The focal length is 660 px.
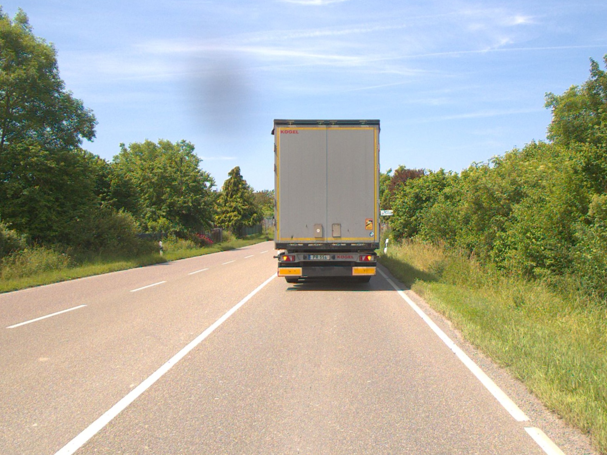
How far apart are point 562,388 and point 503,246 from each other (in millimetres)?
15344

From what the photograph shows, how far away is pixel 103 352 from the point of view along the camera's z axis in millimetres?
8186

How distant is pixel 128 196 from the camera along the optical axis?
3646 centimetres

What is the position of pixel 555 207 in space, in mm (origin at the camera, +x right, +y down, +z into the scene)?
(6161, -473, 15819)

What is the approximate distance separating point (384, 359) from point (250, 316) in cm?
440

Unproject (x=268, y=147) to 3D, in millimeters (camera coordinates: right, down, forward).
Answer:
(-832, -1801, 15672)

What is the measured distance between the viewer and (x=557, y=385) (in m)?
5.73

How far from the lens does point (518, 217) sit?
17.9m

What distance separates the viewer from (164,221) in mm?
44635

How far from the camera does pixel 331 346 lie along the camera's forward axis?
8582 mm

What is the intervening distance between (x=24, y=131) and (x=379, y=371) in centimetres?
2749

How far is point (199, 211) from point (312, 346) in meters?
40.9

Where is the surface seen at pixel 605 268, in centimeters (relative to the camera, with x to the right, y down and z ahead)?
(574, 74, 1225)

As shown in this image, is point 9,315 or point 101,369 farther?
point 9,315

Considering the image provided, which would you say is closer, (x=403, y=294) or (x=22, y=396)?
(x=22, y=396)

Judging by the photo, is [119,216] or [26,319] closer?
[26,319]

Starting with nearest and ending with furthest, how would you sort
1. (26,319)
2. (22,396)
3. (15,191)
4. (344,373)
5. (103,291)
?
(22,396) < (344,373) < (26,319) < (103,291) < (15,191)

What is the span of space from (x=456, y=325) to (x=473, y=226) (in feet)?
52.1

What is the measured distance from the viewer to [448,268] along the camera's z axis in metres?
20.8

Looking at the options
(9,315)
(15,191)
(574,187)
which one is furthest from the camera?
(15,191)

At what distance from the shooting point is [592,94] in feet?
119

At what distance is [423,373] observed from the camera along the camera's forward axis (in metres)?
6.89

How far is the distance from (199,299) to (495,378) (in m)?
8.77
